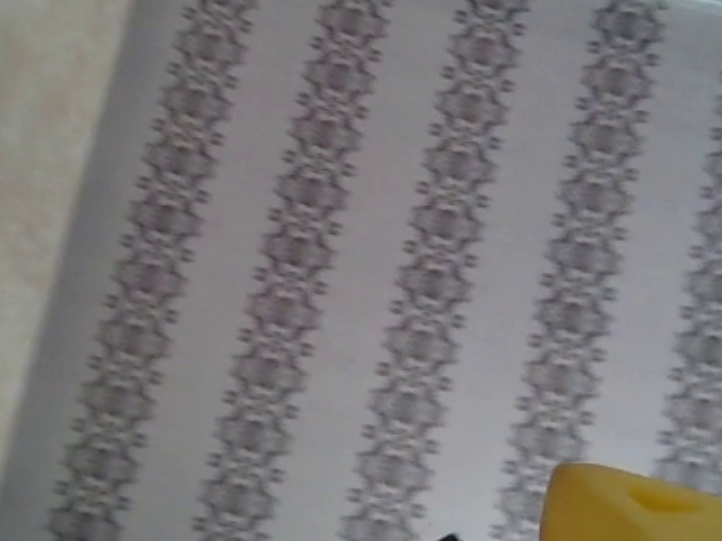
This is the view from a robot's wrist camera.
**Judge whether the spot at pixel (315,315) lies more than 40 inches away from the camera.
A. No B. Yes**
A.

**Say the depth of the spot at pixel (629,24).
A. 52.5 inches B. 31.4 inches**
B.

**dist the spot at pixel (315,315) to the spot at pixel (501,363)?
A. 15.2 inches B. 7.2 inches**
B.

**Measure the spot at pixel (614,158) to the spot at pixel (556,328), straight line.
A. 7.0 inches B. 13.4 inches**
A.

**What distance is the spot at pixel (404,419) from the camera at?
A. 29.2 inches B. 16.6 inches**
A.

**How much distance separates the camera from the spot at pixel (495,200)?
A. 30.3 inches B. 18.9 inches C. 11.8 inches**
A.

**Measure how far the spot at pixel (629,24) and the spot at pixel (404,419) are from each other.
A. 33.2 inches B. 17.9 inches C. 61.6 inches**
B.

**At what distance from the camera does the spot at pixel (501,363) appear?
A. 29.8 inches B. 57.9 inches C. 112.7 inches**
A.

